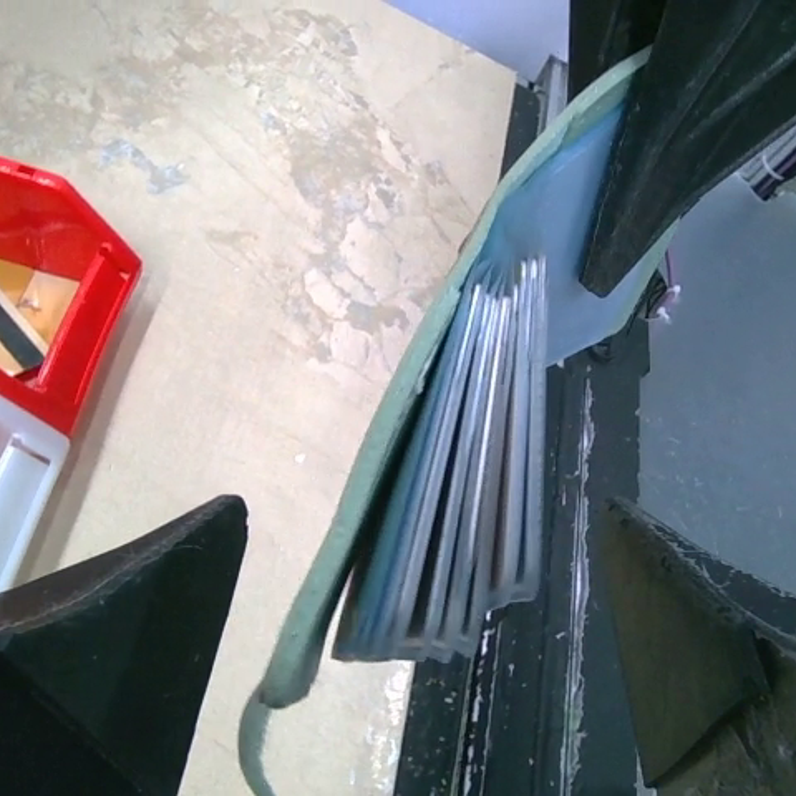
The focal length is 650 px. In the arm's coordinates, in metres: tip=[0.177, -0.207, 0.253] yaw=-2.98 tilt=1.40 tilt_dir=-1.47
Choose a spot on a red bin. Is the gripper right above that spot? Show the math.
Red bin: pixel (37, 232)
Where the gripper would land: (423, 512)
Gap right in the image ≈ -0.169 m
Gap up in the image ≈ 0.212 m
Image right, in the arm's axes = (cos(yaw), sin(yaw)) = (cos(-2.98), sin(-2.98)) = (-0.987, -0.161)
Image up, in the arm's axes = (-sin(yaw), cos(yaw)) = (0.161, -0.987)
Move = gap right × image right + gap up × image up = -0.169 × (-0.987, -0.161) + 0.212 × (0.161, -0.987) = (0.201, -0.182) m
Goal = tip + move = (0.177, -0.207) + (0.201, -0.182) = (0.378, -0.389) m
Length of the move = √(0.201² + (-0.182)²) = 0.271 m
Lined up (within 0.02 m)? 0.271 ≥ 0.02, so no
